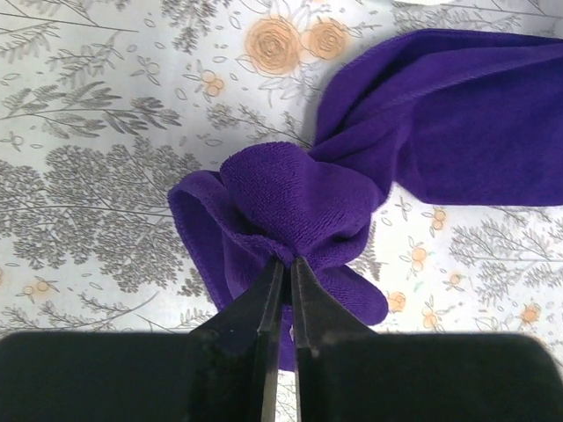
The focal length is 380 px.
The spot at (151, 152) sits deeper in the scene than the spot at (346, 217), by 10.8 cm.
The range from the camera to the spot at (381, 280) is 30.5 cm.
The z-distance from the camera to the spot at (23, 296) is 25.6 cm.
